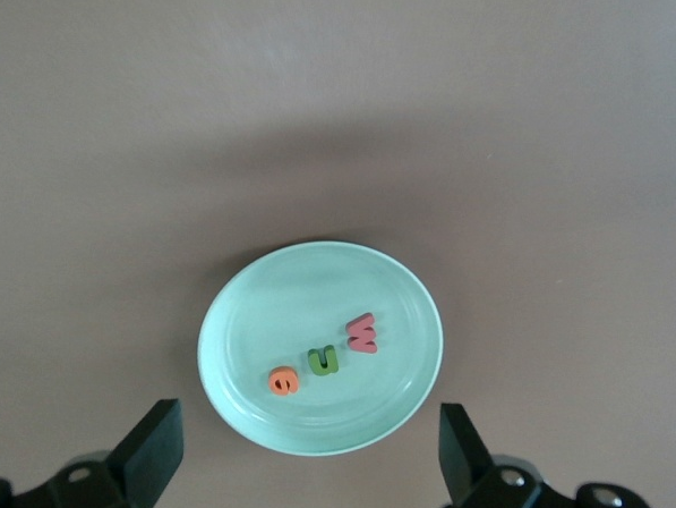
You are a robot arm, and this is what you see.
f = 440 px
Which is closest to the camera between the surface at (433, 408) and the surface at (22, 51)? The surface at (22, 51).
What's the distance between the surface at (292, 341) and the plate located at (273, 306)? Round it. Roughly 4 centimeters.
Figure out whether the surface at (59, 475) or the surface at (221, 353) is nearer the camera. The surface at (59, 475).
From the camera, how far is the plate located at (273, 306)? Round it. Roughly 36 centimeters.
